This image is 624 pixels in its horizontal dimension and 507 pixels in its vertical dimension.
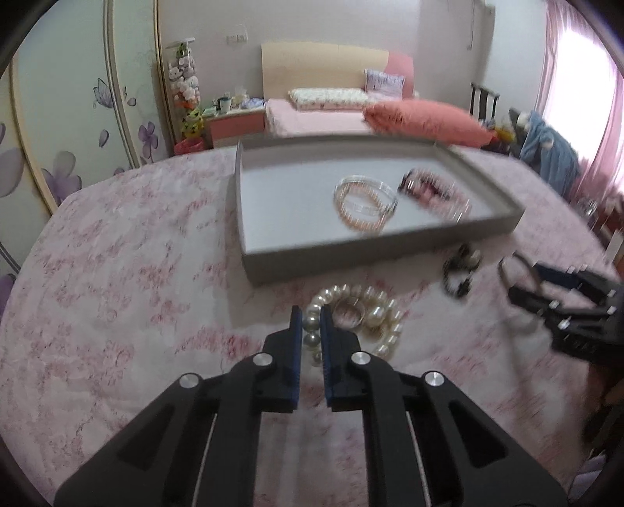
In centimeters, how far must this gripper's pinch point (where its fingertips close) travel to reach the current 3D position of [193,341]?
8.2

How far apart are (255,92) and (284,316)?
221.2 cm

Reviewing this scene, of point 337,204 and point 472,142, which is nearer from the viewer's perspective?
point 337,204

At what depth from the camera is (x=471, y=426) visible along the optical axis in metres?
0.04

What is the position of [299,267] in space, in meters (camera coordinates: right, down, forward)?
(-0.008, 0.009, 0.167)

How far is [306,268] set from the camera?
170mm

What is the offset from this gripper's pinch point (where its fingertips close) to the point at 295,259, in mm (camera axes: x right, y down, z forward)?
(-10, -31, 30)

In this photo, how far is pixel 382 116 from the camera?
48.39 inches

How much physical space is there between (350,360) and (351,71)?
2381mm

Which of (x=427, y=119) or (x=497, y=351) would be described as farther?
(x=427, y=119)

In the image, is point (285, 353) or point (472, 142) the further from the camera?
point (472, 142)

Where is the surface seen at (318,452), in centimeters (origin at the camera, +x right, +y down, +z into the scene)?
(0.4, 10.7, 9.7)

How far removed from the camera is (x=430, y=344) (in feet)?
0.46

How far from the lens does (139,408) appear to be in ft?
0.33

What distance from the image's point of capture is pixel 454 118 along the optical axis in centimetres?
104.2

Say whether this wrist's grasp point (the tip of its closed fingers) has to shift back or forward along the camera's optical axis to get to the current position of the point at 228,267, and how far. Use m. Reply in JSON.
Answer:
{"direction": "forward", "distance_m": 0.053}

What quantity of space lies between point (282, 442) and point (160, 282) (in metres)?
0.15

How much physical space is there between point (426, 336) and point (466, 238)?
119mm

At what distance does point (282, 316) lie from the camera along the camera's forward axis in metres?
0.16

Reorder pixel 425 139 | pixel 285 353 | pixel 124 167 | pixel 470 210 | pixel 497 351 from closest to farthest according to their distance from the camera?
pixel 285 353
pixel 497 351
pixel 470 210
pixel 425 139
pixel 124 167

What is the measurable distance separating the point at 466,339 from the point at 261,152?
0.31m

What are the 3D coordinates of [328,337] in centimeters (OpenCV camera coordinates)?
(0.7, 3.4, 9.3)

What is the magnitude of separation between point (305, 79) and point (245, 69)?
1.781 ft

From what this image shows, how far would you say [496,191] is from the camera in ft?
0.82

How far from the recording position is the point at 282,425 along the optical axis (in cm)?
10.8

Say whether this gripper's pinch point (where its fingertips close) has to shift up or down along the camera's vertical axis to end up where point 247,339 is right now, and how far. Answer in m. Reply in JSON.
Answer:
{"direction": "down", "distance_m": 0.020}

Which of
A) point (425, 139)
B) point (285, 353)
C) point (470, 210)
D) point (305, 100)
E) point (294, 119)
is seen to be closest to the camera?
point (285, 353)
